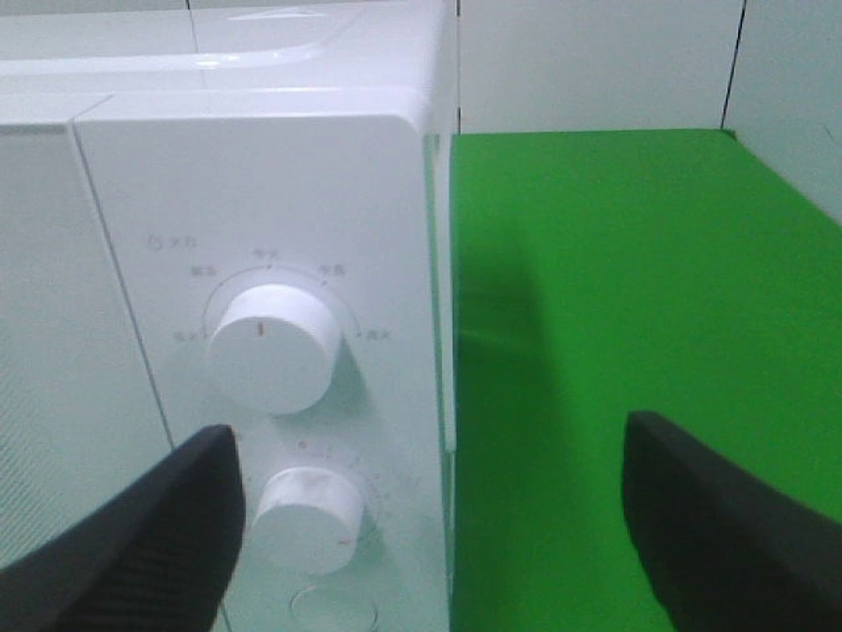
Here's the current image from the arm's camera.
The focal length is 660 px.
Where does the knob at (272, 349) sit, left or right, with respect to the gripper? left
What is the forward (approach-axis) distance from the jaw tips to the knob at (272, 349), in m? around 0.069 m
